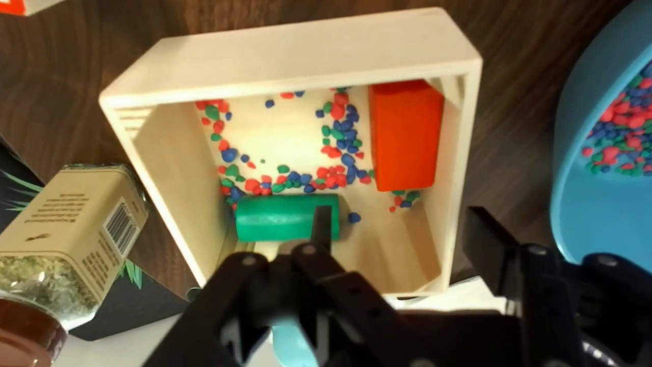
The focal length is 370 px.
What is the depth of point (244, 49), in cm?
15.4
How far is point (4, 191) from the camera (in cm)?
81.8
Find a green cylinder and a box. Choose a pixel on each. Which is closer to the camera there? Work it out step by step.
Green cylinder: at (267, 218), depth ≈ 21.8 cm
Box: at (305, 53), depth ≈ 14.2 cm
Comparison: 14.2 < 21.8
Answer: box
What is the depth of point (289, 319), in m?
0.119
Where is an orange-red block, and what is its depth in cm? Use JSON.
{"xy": [407, 135], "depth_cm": 17.2}
